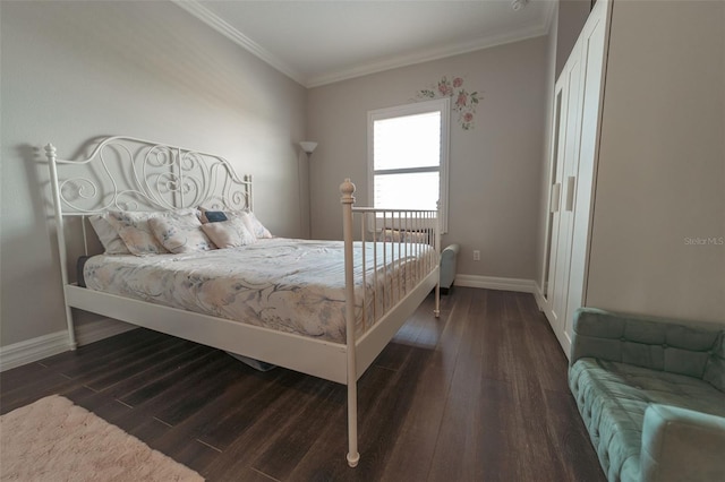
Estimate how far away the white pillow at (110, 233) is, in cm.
190.3
